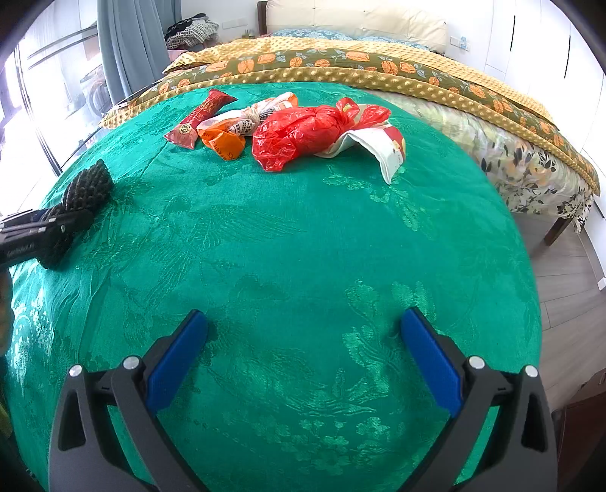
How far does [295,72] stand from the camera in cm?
36.0

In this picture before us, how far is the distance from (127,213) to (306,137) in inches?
6.43

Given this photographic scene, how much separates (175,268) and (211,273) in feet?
0.08

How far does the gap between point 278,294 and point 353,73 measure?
0.46m

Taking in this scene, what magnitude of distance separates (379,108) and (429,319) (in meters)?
0.17

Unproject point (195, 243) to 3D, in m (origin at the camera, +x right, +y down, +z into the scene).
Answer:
(-0.068, -0.004, 0.137)

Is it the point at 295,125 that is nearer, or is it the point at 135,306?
the point at 135,306

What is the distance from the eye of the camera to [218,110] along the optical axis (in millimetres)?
243

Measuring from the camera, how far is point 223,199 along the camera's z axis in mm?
159

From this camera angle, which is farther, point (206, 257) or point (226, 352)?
point (206, 257)

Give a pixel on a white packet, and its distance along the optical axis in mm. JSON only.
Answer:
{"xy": [386, 151], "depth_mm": 163}

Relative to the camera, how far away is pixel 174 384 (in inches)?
2.66

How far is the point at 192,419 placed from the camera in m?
0.08

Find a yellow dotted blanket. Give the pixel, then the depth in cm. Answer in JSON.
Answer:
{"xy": [340, 72], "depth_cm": 35.7}

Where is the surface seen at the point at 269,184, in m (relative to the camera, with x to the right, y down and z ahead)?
(-0.025, -0.049, 0.167)

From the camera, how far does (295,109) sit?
0.539 feet

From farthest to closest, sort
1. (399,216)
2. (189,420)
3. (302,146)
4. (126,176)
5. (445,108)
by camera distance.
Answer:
(445,108)
(126,176)
(302,146)
(399,216)
(189,420)

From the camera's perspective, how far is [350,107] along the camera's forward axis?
167 millimetres

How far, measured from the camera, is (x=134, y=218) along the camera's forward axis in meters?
0.15
